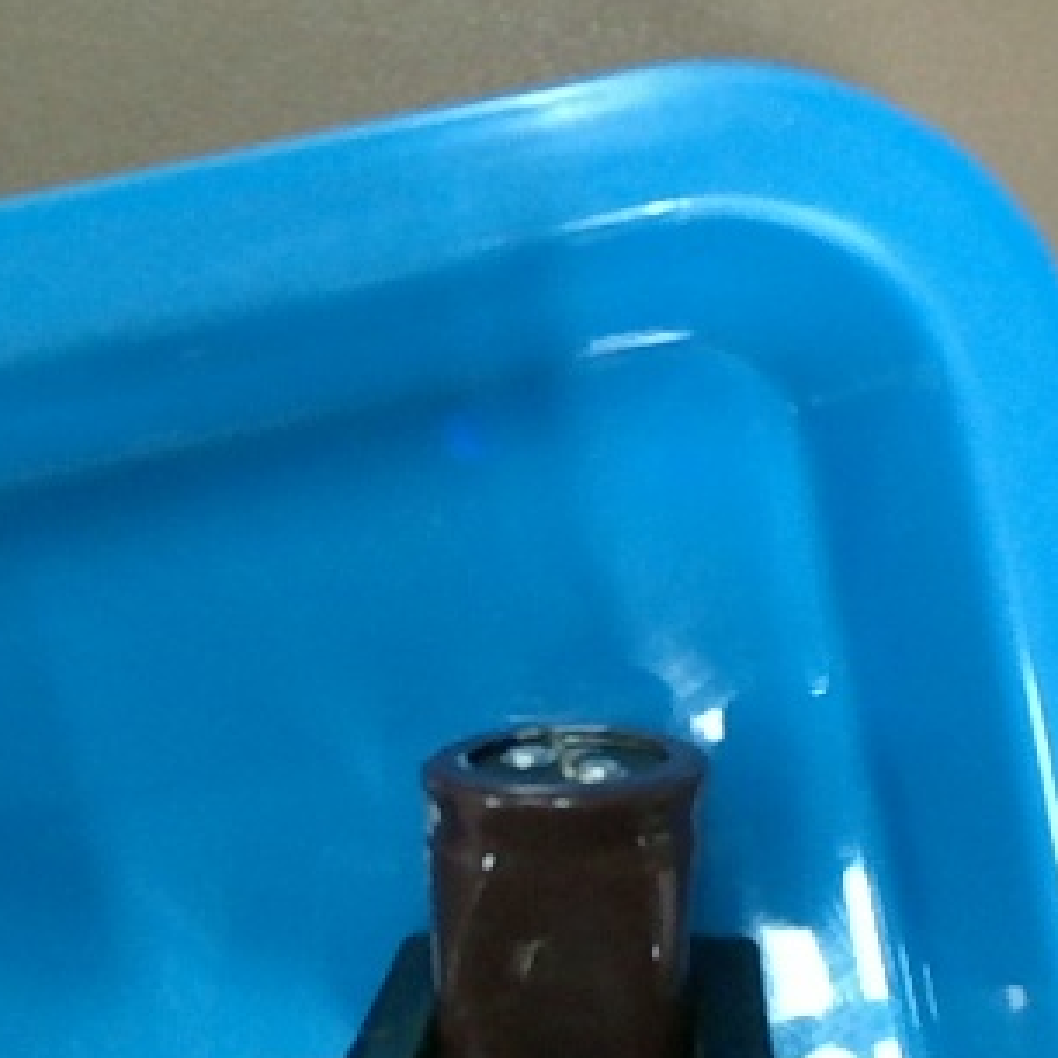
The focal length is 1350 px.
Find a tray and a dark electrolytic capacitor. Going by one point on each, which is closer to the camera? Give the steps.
Tray: pixel (50, 560), depth ≈ 14.6 cm
Dark electrolytic capacitor: pixel (560, 820), depth ≈ 12.5 cm
Comparison: 12.5 < 14.6
Closer to the camera: dark electrolytic capacitor
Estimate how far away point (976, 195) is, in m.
0.121
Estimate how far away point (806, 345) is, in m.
0.140
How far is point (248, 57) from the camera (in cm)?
14.3
